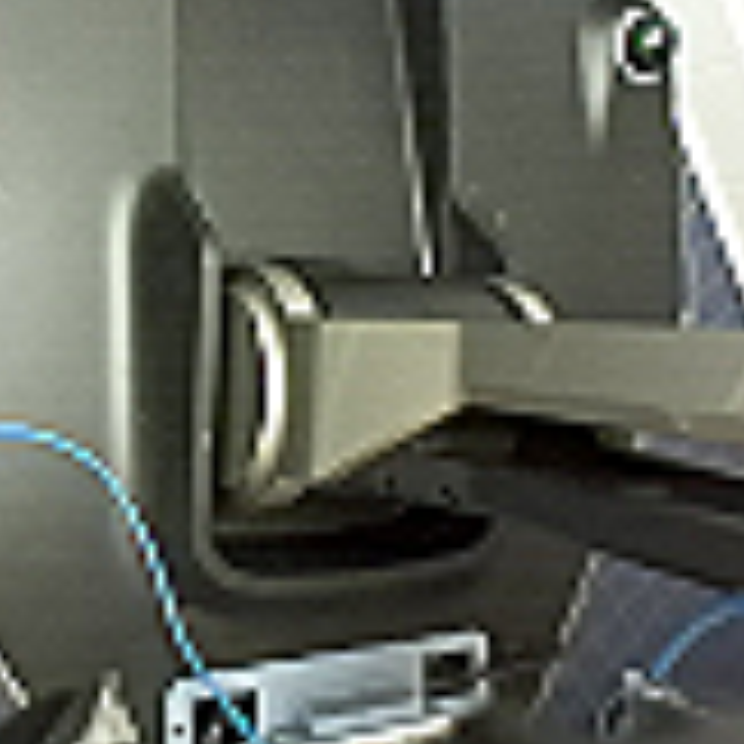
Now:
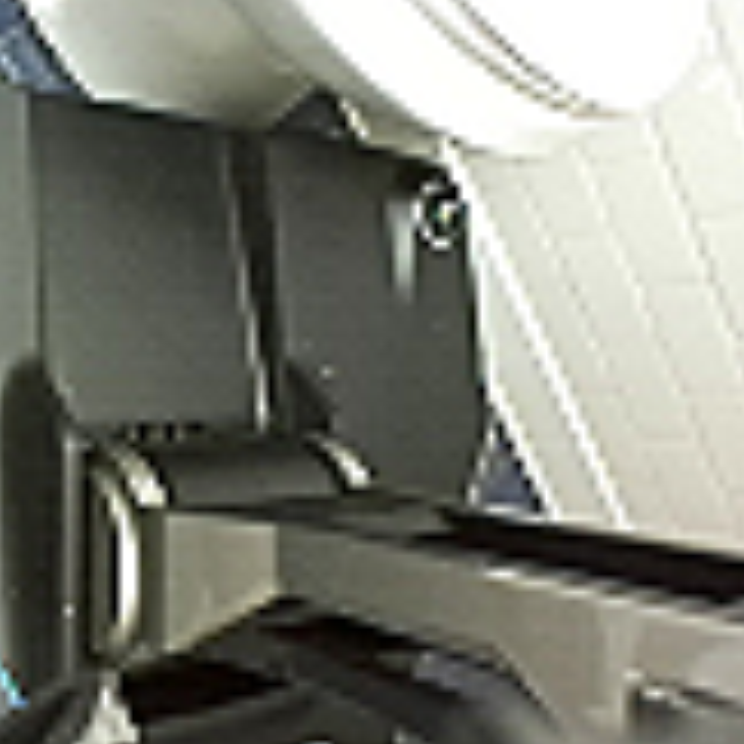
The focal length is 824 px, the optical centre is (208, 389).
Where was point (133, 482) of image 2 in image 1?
[280, 294]
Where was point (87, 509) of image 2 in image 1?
[226, 331]
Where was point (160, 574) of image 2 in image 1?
[311, 393]
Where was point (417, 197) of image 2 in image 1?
[619, 25]
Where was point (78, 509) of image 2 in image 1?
[216, 330]
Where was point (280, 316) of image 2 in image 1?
[448, 154]
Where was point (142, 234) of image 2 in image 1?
[295, 52]
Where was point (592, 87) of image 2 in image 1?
out of view
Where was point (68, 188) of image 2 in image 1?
out of view
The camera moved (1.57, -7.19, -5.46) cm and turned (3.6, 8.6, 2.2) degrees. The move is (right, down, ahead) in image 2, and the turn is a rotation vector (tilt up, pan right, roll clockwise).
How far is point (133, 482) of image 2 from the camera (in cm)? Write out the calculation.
Match in image 1: (280, 294)
Lens distortion: small
With the camera's turn undone = (280, 294) rotated by (-3.6, -8.6, -2.2) degrees = (153, 346)
Shift in y = 346 - 482 = -136 px
Pixels from centre = 346 - 389 = -43 px
Depth = (focal length × move down - pixels from centre × move ahead) / shift = (824 × (-7.19) - (-43) × (-5.46)) / (-136) = (-5924.56 - 234.78) / (-136) = -6159.34 / (-136) = 45.3 cm
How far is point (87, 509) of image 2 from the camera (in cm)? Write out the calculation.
Match in image 1: (226, 331)
Lens distortion: small
With the camera's turn undone = (226, 331) rotated by (-3.6, -8.6, -2.2) degrees = (101, 384)
Shift in y = 384 - 509 = -125 px
Pixels from centre = 384 - 389 = -5 px
Depth = (focal length × move down - pixels from centre × move ahead) / shift = (824 × (-7.19) - (-5) × (-5.46)) / (-125) = (-5924.56 - 27.3) / (-125) = -5951.86 / (-125) = 47.6 cm
